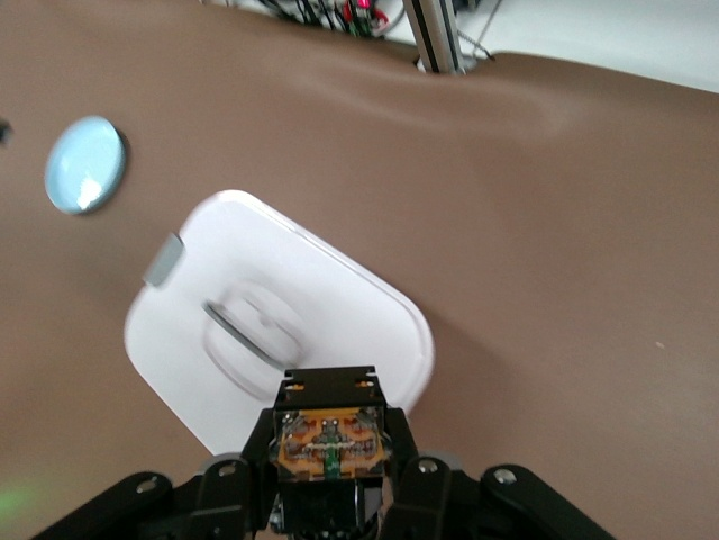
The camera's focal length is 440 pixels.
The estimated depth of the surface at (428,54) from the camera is 55.5cm.
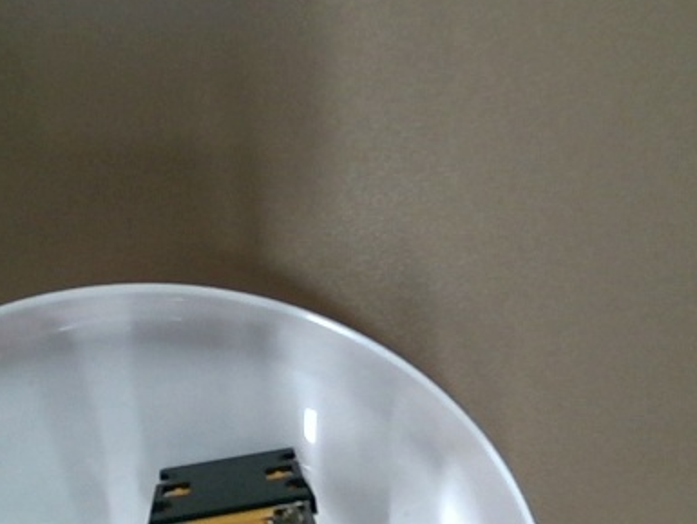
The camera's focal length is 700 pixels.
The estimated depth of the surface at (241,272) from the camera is 15.7cm.
